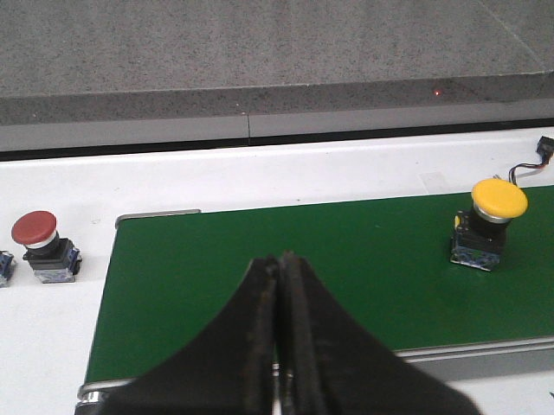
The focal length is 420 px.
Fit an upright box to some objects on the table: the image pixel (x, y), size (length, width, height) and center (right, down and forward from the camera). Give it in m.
red-topped black device: [53, 258], [0.037, 0.030, 0.074], [-0.219, 0.042, 0.416] m

